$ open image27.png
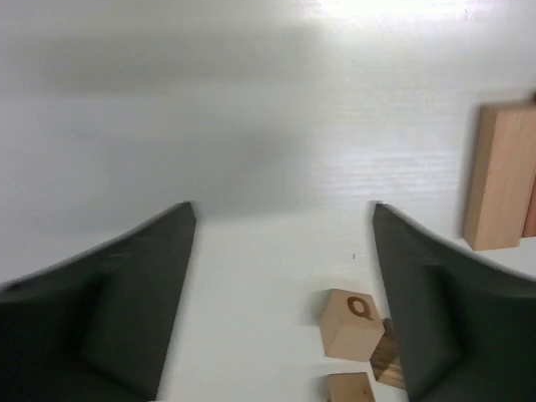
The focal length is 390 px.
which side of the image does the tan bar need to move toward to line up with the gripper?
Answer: left
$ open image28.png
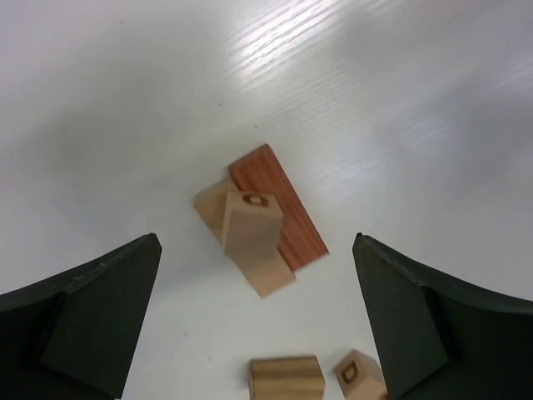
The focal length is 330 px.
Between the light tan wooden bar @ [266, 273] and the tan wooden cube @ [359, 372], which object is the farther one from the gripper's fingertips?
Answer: tan wooden cube
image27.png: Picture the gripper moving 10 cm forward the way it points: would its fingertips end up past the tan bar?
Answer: yes
